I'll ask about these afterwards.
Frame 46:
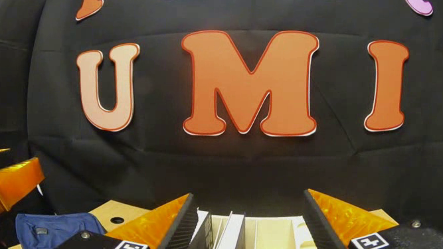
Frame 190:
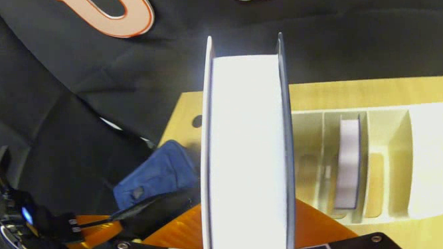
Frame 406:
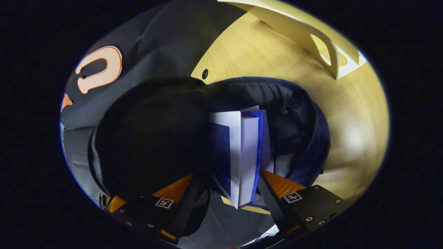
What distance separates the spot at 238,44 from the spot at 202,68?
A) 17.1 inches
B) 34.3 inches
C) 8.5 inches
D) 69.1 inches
C) 8.5 inches
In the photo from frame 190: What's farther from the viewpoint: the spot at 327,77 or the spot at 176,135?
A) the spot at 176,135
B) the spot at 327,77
A) the spot at 176,135
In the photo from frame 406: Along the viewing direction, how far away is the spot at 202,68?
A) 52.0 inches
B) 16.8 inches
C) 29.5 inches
B) 16.8 inches
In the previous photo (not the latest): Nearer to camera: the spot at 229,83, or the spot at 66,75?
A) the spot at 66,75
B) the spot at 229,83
B) the spot at 229,83
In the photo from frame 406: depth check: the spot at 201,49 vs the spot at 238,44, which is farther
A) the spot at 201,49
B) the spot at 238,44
A) the spot at 201,49
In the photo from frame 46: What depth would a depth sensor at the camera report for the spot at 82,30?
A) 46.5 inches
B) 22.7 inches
B) 22.7 inches
